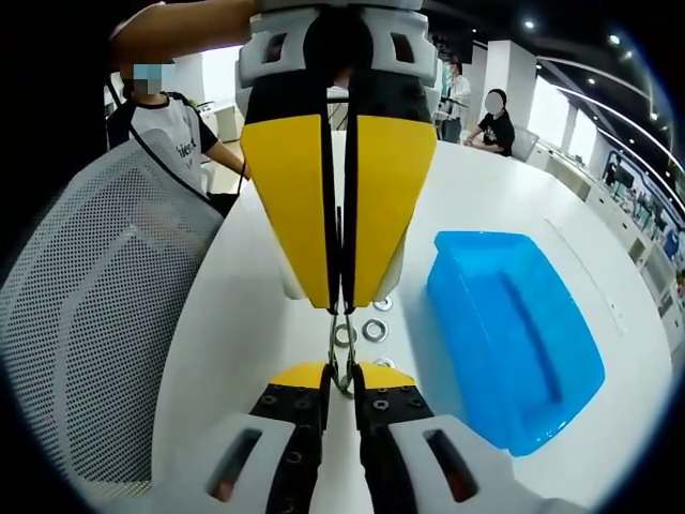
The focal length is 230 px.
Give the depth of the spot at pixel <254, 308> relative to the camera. approximately 7 in
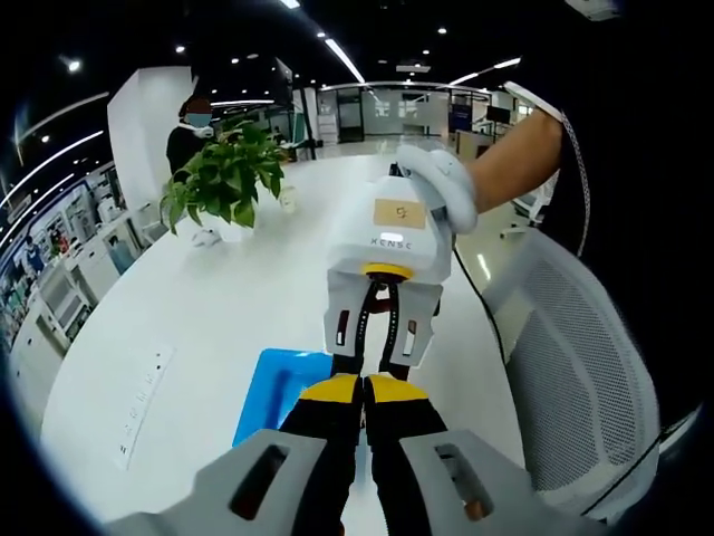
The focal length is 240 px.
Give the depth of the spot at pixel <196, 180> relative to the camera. approximately 18 in
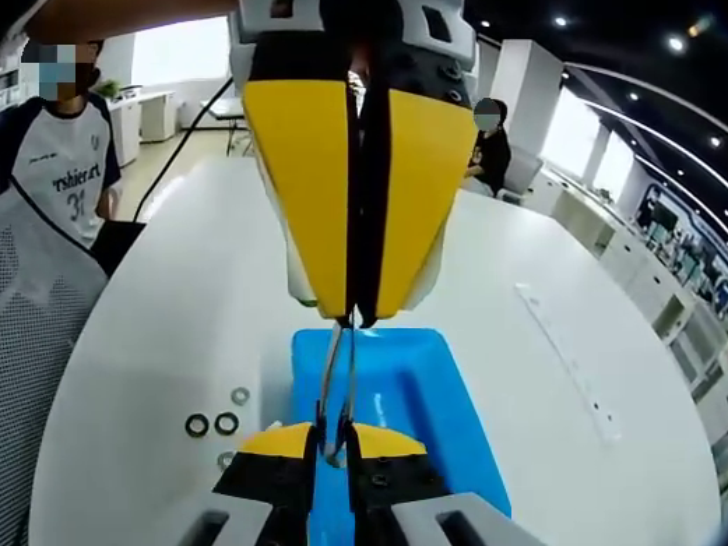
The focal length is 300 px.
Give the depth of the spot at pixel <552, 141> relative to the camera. approximately 138 in
